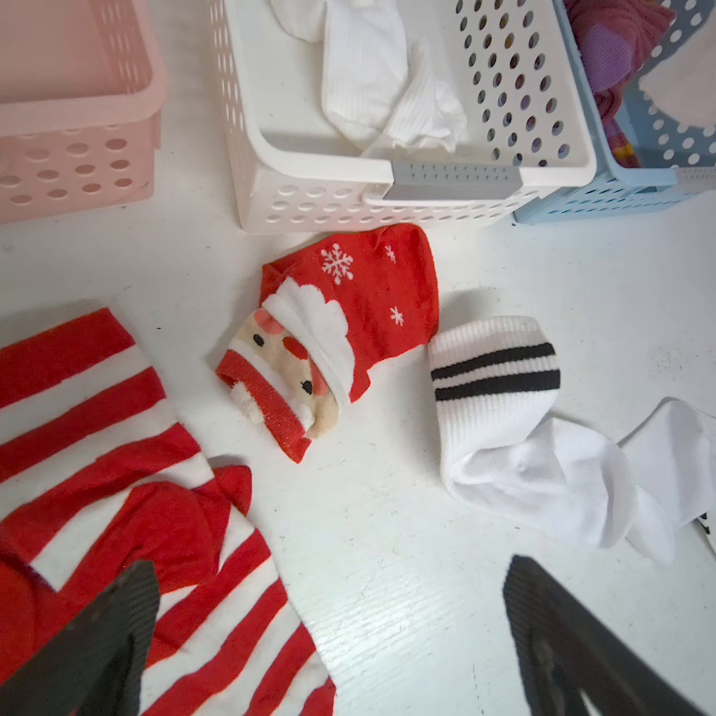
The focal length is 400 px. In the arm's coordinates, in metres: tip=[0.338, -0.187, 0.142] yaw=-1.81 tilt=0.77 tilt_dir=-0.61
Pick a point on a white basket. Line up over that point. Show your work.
White basket: pixel (308, 159)
Where the gripper would land: (252, 512)
Offset right in the picture ≈ 0.005 m
Offset up in the picture ≈ 0.140 m
Picture right, in the arm's axes = (cos(yaw), sin(yaw)) = (cos(-1.81), sin(-1.81)) = (-0.237, -0.972)
Picture up, in the arm's axes = (-sin(yaw), cos(yaw)) = (0.972, -0.237)
Move = offset right × picture right + offset up × picture up = 0.005 × (-0.237, -0.972) + 0.140 × (0.972, -0.237) = (0.135, -0.038) m
Goal = tip + move = (0.338, -0.187) + (0.135, -0.038) = (0.473, -0.225) m
Length of the move = √(0.135² + (-0.038)²) = 0.140 m
Lined up before the move (within 0.02 m)? 0.140 ≥ 0.02, so no
